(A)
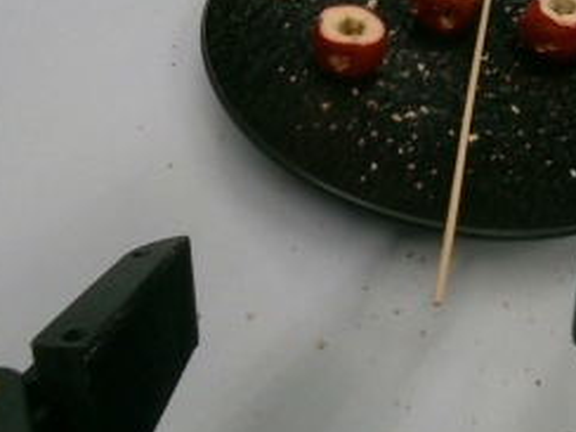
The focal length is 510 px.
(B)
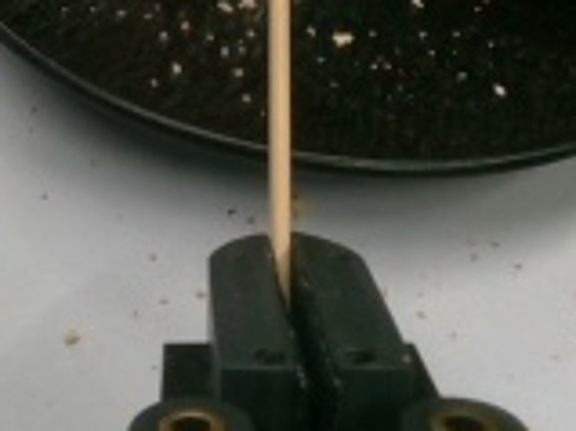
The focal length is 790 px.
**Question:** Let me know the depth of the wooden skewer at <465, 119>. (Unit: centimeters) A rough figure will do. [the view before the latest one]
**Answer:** Approximately 17 cm

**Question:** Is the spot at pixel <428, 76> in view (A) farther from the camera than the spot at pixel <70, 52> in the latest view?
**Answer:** Yes

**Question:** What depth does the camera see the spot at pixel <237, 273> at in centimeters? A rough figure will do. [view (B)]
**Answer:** Approximately 10 cm

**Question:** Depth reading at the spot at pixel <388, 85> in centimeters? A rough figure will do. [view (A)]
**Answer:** Approximately 21 cm

